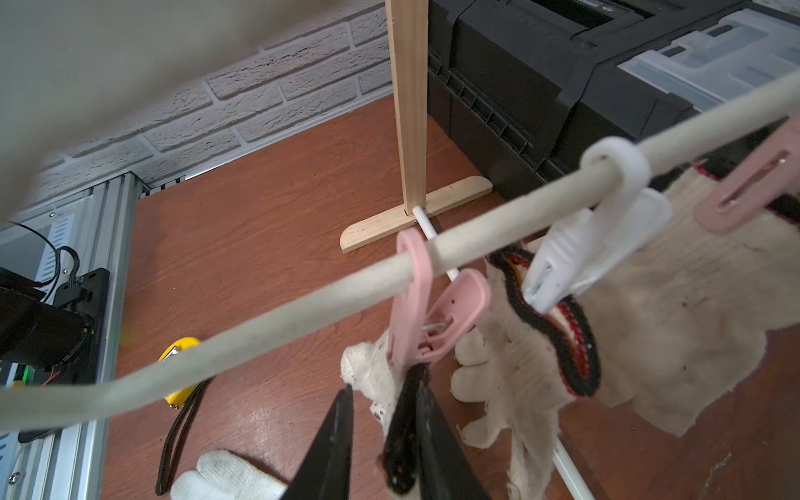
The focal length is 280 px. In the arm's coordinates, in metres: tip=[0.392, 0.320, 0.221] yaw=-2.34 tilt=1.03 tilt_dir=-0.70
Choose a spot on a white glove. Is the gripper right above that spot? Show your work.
White glove: pixel (226, 478)
Where the gripper would land: (387, 405)
Error right in the image ≈ -0.171 m
Error up in the image ≈ -0.040 m
Image right, in the arm's axes = (cos(yaw), sin(yaw)) = (cos(-2.34), sin(-2.34)) = (-0.696, -0.718)
Image up, in the arm's axes = (-sin(yaw), cos(yaw)) = (0.718, -0.696)
Move = error right × image right + error up × image up = -0.171 × (-0.696, -0.718) + (-0.040) × (0.718, -0.696) = (0.090, 0.151) m
Goal = tip + move = (0.392, 0.320) + (0.090, 0.151) = (0.482, 0.471) m
Distance to move = √(0.090² + 0.151²) = 0.176 m
Lined up (within 0.02 m)? 0.176 ≥ 0.02, so no
